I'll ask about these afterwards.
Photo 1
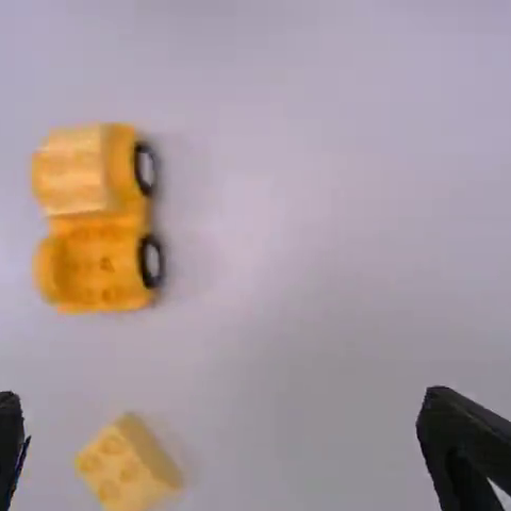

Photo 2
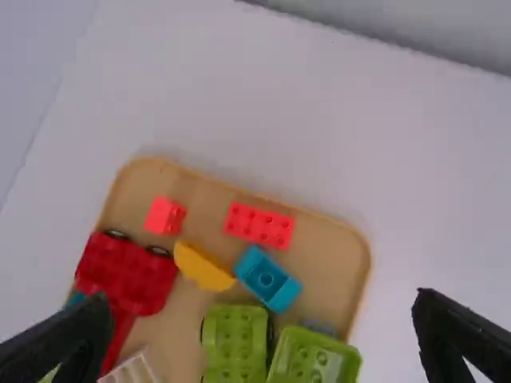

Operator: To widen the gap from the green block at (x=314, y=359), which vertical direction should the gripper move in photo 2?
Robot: up
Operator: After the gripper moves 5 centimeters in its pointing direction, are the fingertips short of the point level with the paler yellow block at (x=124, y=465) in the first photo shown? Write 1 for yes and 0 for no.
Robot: 1
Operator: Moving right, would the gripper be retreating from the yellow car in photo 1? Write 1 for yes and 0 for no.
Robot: 1
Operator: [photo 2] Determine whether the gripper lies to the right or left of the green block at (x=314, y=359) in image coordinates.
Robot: left
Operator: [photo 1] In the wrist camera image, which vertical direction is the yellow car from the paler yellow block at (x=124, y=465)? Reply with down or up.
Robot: up
